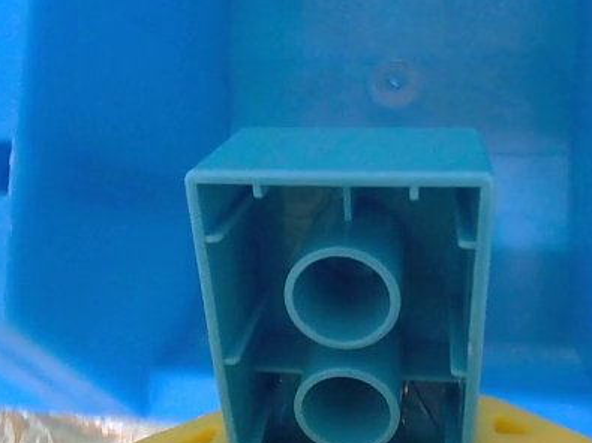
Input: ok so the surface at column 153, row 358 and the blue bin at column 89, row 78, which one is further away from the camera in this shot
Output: the surface at column 153, row 358
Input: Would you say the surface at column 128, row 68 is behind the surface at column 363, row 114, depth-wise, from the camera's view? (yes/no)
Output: no
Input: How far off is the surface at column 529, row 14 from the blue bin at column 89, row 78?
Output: 15.0 cm
